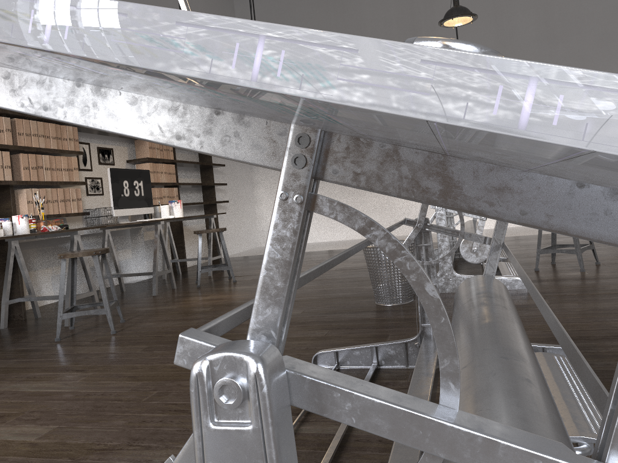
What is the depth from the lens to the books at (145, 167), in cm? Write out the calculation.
Edge pixels: (150, 163), (150, 182)
Actual size across the line of sight ≈ 20.9 cm
Size in the image = 182 - 163 = 19 px
Focal length ≈ 530 px
Distance from the camera = focal length × actual size / size in the image = 530 × 20.9 / 19 = 583.0 cm
